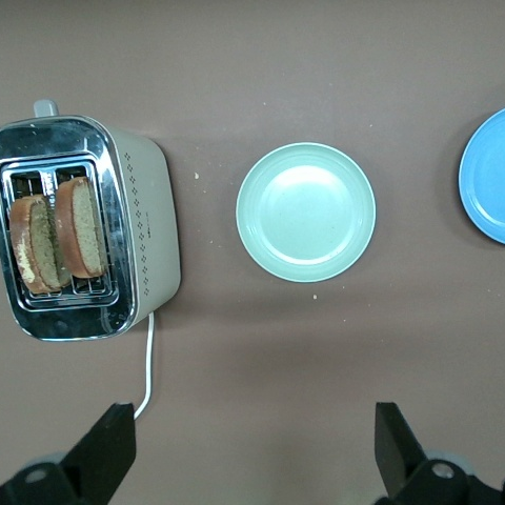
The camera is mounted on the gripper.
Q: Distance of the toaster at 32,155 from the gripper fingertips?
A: My estimate: 41.2 cm.
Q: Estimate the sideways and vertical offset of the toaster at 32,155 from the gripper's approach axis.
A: It's 25.9 cm to the left and 14.7 cm up in the gripper's frame.
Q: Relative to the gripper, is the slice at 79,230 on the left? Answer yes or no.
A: Yes.
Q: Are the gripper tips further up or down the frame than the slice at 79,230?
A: The gripper tips are further down in the frame.
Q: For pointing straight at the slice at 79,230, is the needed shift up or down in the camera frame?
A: Looks like up.
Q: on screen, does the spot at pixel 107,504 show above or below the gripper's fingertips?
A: In the picture, the spot at pixel 107,504 is below the gripper's fingertips.
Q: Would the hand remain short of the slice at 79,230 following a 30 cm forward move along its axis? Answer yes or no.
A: No.
